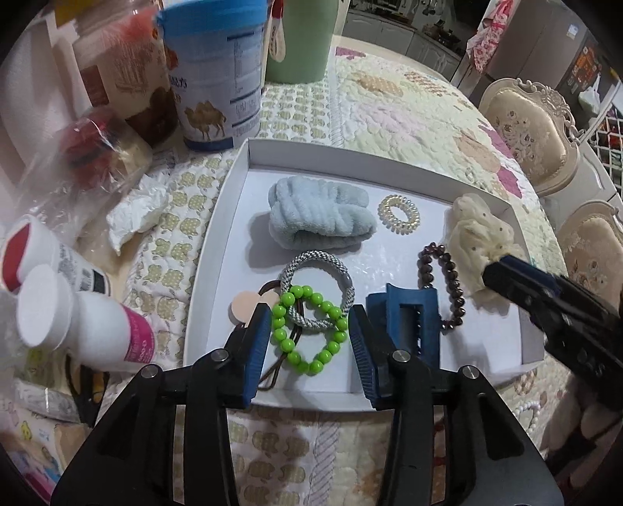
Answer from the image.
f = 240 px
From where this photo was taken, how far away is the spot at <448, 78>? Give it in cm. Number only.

156.2

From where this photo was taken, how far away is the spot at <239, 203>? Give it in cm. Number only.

20.7

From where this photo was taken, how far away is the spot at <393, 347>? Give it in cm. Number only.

8.4

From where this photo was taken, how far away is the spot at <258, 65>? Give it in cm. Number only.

17.7

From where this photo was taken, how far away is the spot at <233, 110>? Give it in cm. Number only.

19.7

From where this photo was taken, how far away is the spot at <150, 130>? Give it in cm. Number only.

21.3

